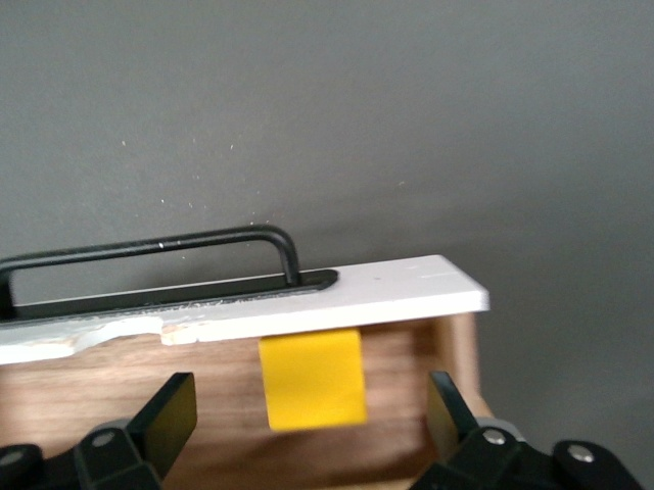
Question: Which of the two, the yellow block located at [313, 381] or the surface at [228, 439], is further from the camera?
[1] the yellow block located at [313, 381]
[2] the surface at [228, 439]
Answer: 2

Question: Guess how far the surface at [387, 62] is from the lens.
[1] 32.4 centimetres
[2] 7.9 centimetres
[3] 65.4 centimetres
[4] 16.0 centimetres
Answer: 1

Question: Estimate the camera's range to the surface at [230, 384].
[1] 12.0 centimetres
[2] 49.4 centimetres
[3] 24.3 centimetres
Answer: 3

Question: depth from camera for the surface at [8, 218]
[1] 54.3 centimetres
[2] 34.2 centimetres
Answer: 2

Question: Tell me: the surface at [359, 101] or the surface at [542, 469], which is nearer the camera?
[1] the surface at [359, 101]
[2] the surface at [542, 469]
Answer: 2

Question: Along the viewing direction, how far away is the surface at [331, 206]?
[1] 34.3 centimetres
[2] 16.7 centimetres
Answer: 1

